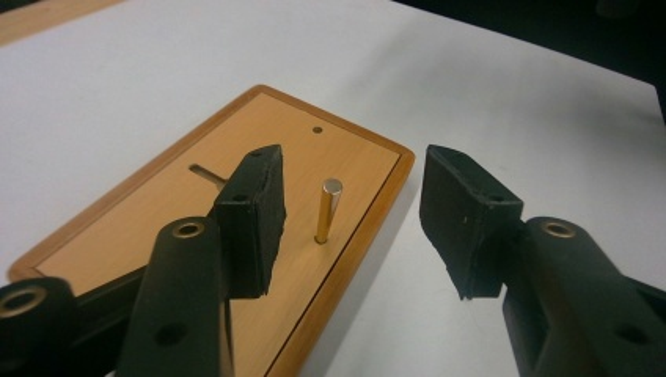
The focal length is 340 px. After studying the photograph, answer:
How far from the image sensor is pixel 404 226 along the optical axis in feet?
0.67

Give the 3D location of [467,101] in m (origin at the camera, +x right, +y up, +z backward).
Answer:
(0.117, 0.076, -0.296)

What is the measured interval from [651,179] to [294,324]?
0.29 meters

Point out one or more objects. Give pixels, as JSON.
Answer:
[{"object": "brass pin", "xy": [329, 211]}]

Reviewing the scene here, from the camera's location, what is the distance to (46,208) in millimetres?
181

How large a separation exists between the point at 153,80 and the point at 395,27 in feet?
0.82

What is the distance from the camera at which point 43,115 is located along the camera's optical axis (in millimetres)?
222

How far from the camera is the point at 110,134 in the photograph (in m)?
0.22

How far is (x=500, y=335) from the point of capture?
16.9cm

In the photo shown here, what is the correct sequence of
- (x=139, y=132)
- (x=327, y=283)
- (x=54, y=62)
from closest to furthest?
(x=327, y=283), (x=139, y=132), (x=54, y=62)

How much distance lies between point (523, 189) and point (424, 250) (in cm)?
9.7

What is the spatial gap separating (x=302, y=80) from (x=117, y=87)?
0.14m

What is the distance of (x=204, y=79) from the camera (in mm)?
269

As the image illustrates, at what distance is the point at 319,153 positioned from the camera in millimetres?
210

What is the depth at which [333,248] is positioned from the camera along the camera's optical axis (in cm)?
17.3

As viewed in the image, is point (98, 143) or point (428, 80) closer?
point (98, 143)

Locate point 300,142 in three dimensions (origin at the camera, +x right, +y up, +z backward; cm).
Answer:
(-2.0, 2.9, -21.5)

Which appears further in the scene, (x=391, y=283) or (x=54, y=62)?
(x=54, y=62)
